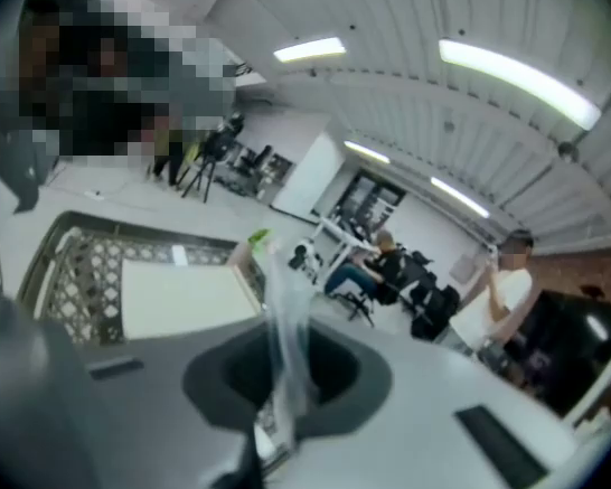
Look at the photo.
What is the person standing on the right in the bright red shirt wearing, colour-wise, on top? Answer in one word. White
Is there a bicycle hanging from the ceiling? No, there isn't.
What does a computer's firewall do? Filters network traffic
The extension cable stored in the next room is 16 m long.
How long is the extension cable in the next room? 16 m
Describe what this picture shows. A wide-angle view from a gripper shows a basket with a lattice pattern in front of it, with people, office chairs, a tripod and long ceiling lights in the room beyond.
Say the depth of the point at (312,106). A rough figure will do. 12 feet.
